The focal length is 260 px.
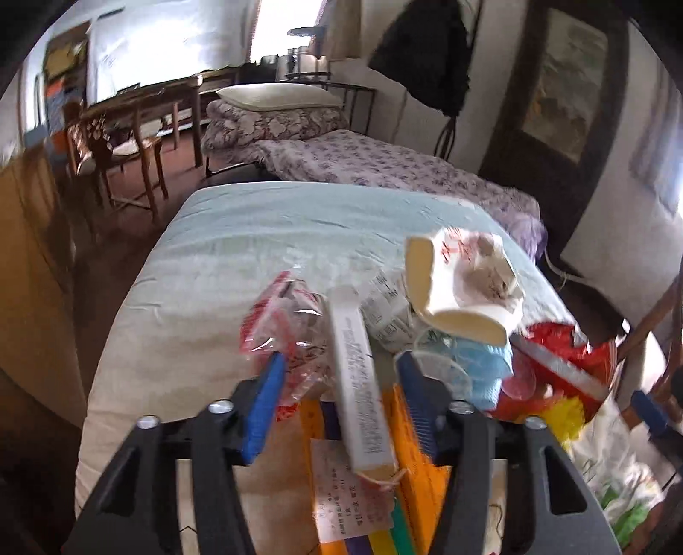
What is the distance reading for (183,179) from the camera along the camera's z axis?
4.860 feet

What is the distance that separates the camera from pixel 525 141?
2.915ft

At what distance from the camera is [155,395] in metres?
0.128

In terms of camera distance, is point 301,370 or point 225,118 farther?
point 225,118

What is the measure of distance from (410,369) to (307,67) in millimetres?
2429

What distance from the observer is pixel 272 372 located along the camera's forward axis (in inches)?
3.78

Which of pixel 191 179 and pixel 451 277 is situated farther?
pixel 191 179

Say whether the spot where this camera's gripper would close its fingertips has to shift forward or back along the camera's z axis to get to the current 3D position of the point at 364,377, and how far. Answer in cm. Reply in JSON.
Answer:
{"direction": "back", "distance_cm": 2.5}

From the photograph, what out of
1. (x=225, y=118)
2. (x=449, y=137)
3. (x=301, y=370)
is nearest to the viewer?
(x=301, y=370)

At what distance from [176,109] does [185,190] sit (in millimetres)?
1356

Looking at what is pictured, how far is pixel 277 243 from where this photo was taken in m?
0.248

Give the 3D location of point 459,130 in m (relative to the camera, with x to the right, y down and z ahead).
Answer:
(0.674, -0.921, 1.206)

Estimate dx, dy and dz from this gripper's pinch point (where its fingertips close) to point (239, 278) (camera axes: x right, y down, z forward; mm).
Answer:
(-86, -44, 80)

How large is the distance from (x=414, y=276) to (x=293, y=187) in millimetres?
266

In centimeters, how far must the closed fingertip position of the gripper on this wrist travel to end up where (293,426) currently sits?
5.1

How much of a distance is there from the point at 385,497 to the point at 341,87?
6.668 feet

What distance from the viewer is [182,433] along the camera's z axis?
62mm

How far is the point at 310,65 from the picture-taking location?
158.7 centimetres

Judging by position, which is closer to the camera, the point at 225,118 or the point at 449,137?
the point at 225,118

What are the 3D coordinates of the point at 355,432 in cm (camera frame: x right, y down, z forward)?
(0.5, 5.3, 8.9)

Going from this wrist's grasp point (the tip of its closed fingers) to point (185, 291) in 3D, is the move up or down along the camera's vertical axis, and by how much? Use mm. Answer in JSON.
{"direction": "up", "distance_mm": 34}

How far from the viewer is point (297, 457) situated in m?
0.122

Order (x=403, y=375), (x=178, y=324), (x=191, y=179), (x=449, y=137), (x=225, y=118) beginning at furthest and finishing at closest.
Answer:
(x=191, y=179), (x=449, y=137), (x=225, y=118), (x=178, y=324), (x=403, y=375)

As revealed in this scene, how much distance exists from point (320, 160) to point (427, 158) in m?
0.580

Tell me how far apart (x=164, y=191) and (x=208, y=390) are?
1.630m

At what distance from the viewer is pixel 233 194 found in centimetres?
30.7

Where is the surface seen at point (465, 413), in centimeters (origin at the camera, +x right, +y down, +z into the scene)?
(3.8, 3.8, 6.8)
